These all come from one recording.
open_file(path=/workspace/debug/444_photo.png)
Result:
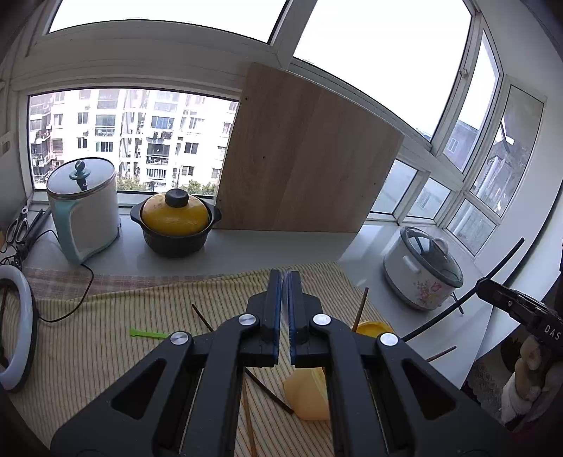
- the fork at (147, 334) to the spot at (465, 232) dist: 197 centimeters.
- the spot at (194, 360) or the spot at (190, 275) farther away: The spot at (190, 275).
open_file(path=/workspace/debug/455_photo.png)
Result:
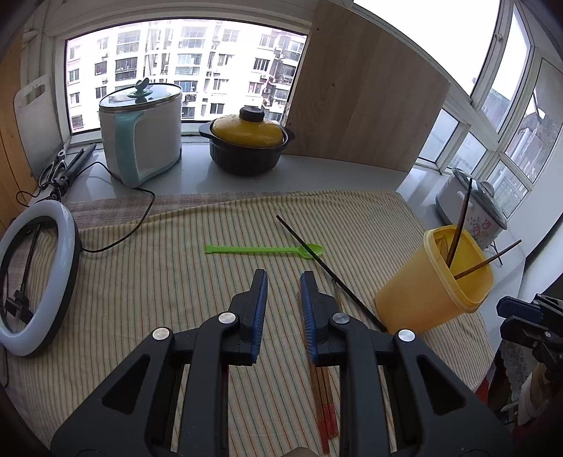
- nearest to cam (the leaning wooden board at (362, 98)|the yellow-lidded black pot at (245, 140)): The yellow-lidded black pot.
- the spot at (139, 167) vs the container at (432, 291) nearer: The container at (432, 291).
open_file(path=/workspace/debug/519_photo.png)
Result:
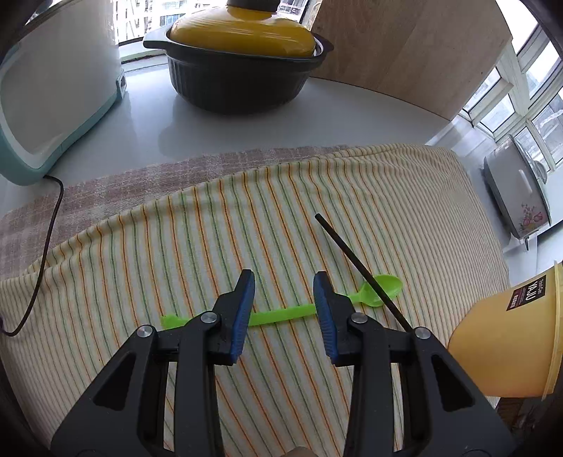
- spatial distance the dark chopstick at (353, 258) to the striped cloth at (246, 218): 8 centimeters.
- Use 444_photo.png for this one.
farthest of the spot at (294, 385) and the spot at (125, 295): The spot at (125, 295).
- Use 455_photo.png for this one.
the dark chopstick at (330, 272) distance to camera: 30 centimeters.
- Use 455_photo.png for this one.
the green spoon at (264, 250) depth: 31 centimeters.
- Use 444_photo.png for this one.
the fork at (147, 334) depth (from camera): 26 centimeters.
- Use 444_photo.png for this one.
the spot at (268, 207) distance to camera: 57 centimeters.
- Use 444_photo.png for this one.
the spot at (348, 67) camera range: 51 centimeters.
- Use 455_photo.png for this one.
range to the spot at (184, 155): 43 centimeters.
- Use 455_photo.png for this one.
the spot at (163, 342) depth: 6 centimeters.
